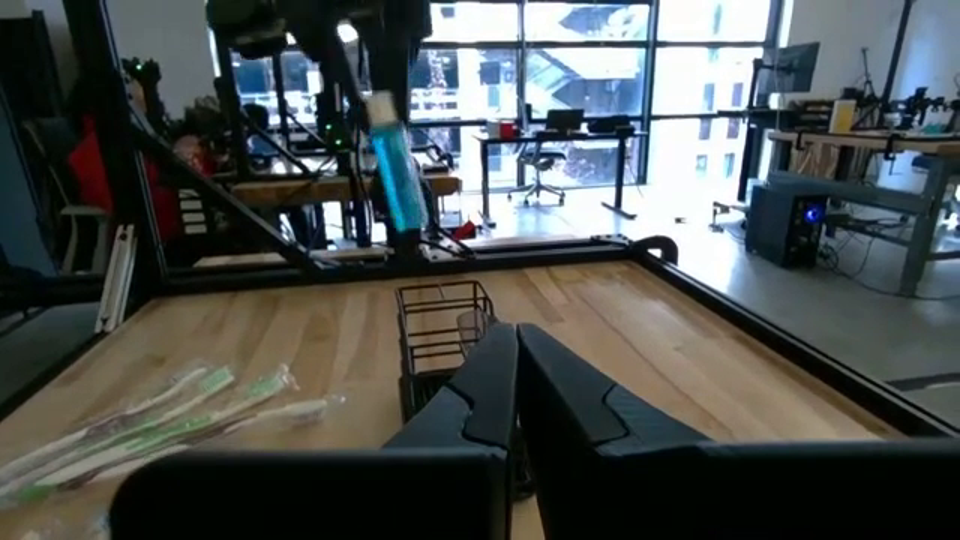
In distance from the camera, the organiser at <440, 342> compared with the tube at <393, 165> is farther.
The tube at <393, 165> is the target; the vertical direction the organiser at <440, 342> needs to travel in the image is up.
In image coordinates, the gripper lies on the following side of the tube at <393, 165>: right.
In image terms, to be aligned with the gripper, the organiser at <440, 342> must travel to the right.
